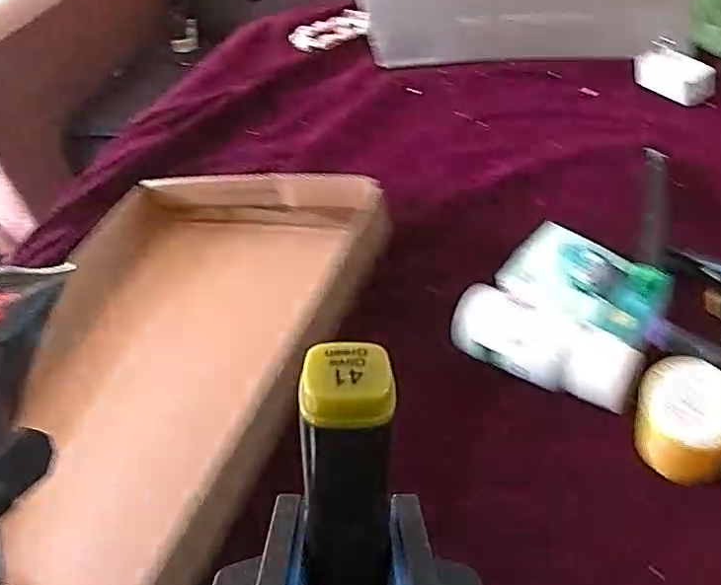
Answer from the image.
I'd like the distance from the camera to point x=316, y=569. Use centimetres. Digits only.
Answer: 9.7
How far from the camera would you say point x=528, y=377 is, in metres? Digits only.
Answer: 0.260
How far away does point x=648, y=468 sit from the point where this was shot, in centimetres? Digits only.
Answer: 22.7
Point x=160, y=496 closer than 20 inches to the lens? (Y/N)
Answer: Y
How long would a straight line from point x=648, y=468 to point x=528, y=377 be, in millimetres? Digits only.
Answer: 67
